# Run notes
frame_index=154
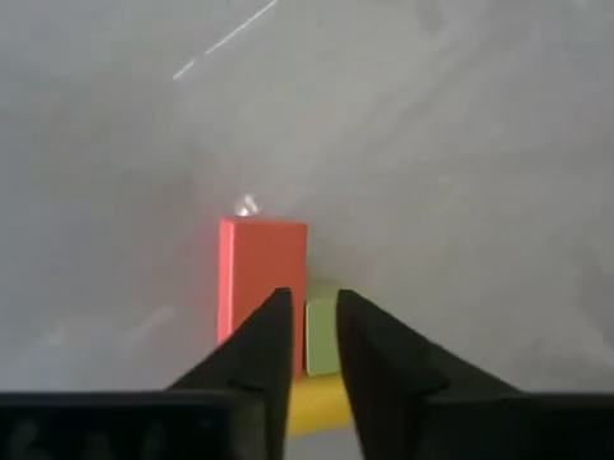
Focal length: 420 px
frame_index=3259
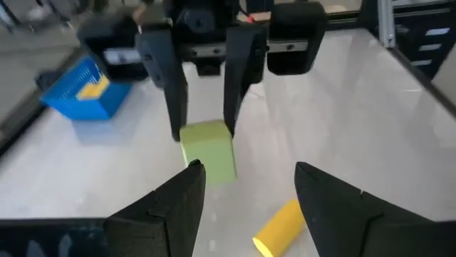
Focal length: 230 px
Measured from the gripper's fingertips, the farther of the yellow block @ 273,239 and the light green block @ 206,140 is the yellow block.
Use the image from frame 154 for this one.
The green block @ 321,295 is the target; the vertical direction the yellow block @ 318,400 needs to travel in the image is up.
